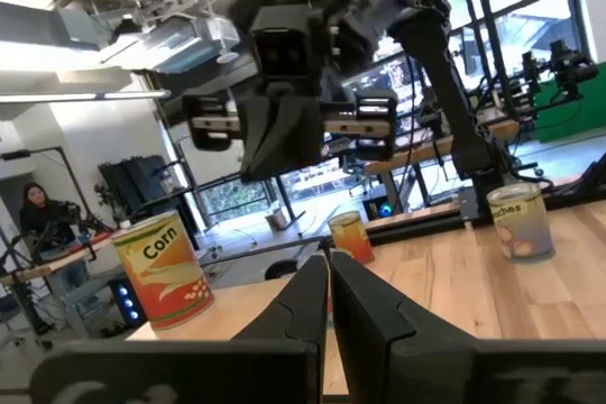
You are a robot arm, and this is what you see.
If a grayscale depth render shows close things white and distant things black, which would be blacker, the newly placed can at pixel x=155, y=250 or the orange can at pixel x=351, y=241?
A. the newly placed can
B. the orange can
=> B. the orange can
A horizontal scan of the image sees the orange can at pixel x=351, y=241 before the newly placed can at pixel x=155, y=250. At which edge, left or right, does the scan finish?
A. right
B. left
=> B. left
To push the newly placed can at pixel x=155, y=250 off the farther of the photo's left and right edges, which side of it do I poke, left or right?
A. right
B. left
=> B. left
